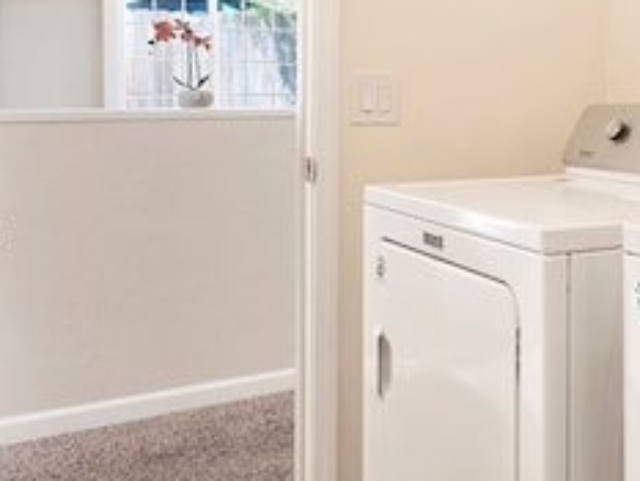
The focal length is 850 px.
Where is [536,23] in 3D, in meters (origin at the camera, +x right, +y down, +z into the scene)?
(0.57, -0.57, 2.15)

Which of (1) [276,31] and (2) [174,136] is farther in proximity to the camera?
(1) [276,31]

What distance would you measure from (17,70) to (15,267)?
3866 mm

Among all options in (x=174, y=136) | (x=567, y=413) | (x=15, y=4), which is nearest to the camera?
(x=567, y=413)

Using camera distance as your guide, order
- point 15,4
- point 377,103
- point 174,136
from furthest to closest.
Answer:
point 15,4 > point 174,136 > point 377,103

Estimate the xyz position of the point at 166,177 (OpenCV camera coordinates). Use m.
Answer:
(-0.50, -0.23, 3.10)

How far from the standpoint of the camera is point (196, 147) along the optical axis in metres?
3.12

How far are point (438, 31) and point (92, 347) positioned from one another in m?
1.66

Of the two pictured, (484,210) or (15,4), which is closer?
(484,210)

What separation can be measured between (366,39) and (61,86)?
4.92 meters

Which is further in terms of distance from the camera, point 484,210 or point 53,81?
point 53,81

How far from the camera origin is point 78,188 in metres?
3.00

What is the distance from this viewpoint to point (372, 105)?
204 centimetres

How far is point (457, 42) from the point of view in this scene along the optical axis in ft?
6.86

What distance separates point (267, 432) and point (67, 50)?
427cm

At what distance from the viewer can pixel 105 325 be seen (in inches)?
122

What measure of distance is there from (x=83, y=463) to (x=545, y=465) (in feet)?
6.53

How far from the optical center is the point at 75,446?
119 inches

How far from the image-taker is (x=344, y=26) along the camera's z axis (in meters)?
1.98

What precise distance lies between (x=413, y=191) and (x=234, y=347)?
1.78 metres

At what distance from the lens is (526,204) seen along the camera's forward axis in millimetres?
1414

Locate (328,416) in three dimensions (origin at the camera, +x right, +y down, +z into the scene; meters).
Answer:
(0.04, 0.40, 2.10)

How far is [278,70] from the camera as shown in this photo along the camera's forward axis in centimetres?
671
